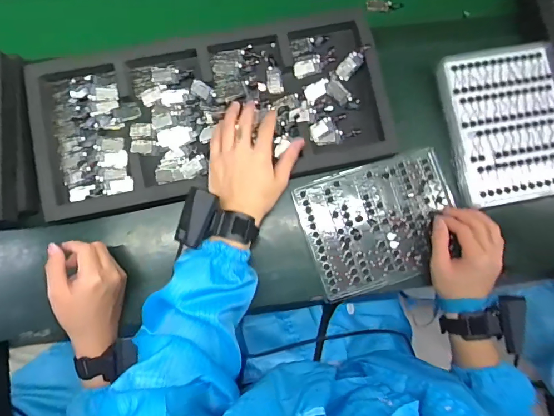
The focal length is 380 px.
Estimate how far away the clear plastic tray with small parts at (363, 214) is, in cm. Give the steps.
Endpoints: (309, 248), (454, 199)
Actual span: about 21.9 cm
Span in pixels = sqrt((454 - 309)^2 + (248 - 199)^2) = 153 px
Depth = focal length * actual span / span in pixels = 380 * 21.9 / 153 = 54.4 cm
